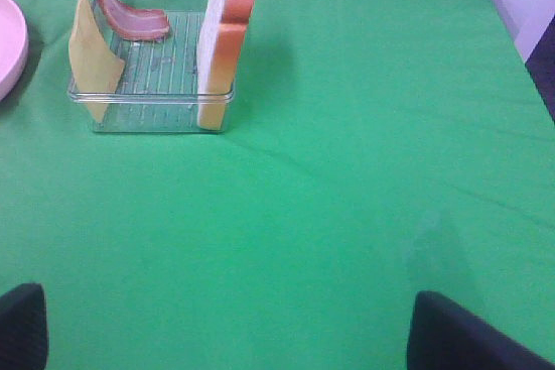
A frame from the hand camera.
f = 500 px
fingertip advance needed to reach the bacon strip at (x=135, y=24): 433 millimetres
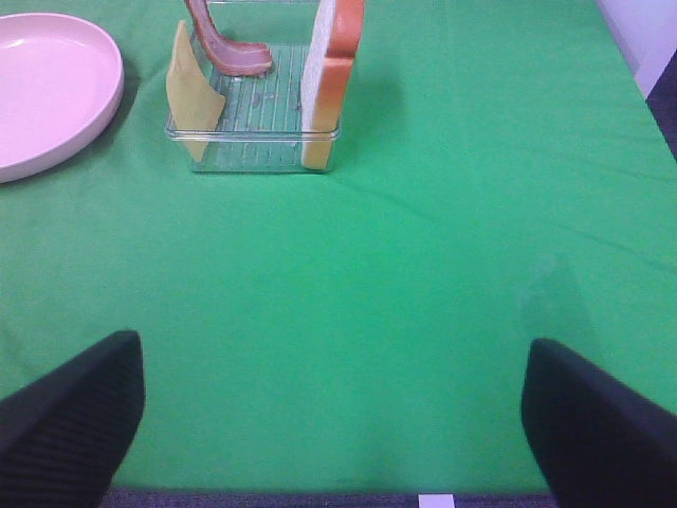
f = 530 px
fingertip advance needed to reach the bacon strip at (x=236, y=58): 433 millimetres
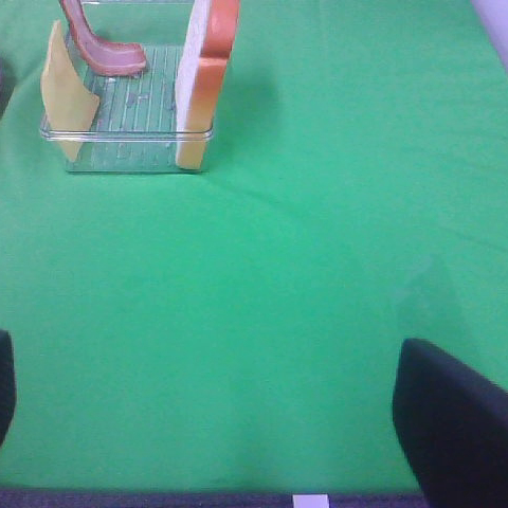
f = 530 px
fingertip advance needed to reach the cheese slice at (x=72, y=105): 347 millimetres
